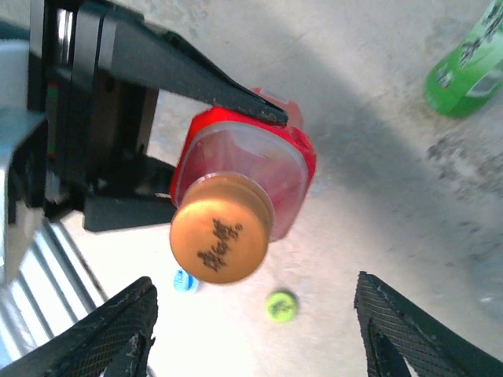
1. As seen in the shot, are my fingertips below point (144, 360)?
no
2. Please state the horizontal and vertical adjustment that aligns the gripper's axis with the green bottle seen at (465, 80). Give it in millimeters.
201 mm right and 28 mm up
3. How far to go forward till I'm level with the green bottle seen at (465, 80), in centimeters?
24.1 cm
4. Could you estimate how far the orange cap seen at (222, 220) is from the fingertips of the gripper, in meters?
0.027 m
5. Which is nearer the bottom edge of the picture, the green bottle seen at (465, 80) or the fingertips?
the fingertips
